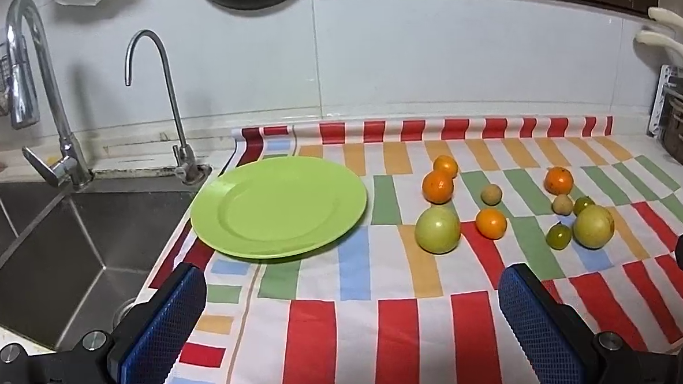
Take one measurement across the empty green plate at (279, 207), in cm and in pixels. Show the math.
Actual span ~ 21.5 cm
Opposite edges: (192, 225), (365, 188)
Span in pixels = sqrt((365 - 192)**2 + (225 - 188)**2) = 177 px
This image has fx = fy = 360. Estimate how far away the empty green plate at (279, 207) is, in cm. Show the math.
Depth = focal length * actual span / span in pixels = 360 * 21.5 / 177 = 43.7 cm
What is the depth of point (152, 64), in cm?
54.5
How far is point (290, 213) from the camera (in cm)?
42.1
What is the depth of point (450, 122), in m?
0.57
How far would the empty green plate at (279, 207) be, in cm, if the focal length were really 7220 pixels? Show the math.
Depth = focal length * actual span / span in pixels = 7220 * 21.5 / 177 = 877.0 cm
